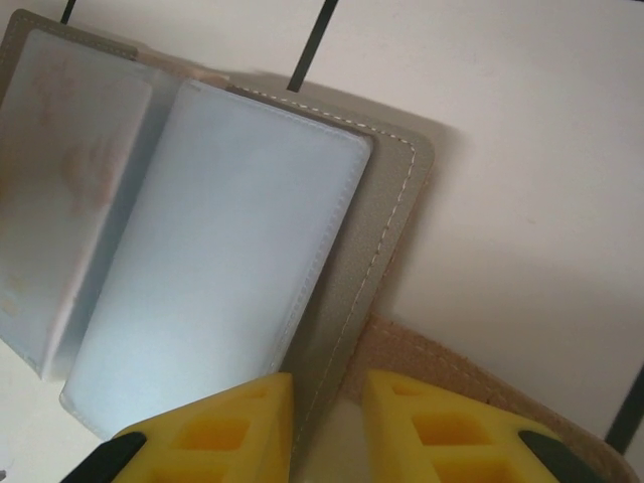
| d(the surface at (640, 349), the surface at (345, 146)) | 7.2 cm |
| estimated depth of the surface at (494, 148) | 8.9 cm |
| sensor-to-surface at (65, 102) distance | 12.0 cm |
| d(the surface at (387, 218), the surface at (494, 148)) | 2.9 cm |
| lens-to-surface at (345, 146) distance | 8.7 cm |
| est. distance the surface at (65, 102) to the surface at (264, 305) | 9.1 cm |
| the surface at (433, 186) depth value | 9.3 cm |
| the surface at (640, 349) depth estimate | 7.7 cm |
